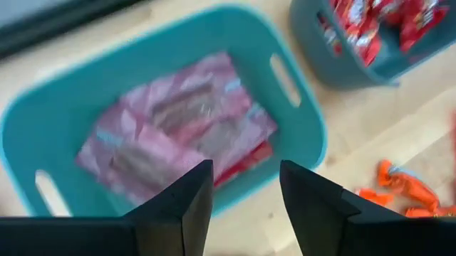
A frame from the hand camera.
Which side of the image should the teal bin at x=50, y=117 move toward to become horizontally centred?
right

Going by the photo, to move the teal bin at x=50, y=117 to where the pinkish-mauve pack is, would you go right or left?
right

